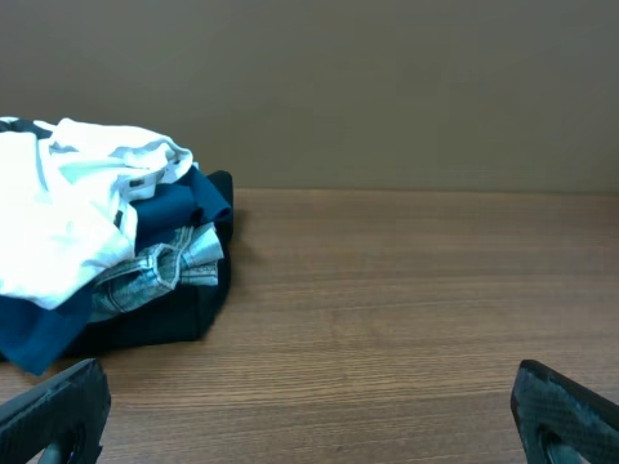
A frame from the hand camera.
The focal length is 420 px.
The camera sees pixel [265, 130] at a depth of 22.8 inches.
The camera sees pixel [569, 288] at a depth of 17.6 inches.
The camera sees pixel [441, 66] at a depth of 22.0 inches.
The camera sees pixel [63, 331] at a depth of 10.8 inches.
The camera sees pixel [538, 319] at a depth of 15.7 inches.
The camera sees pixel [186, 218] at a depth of 14.6 inches.
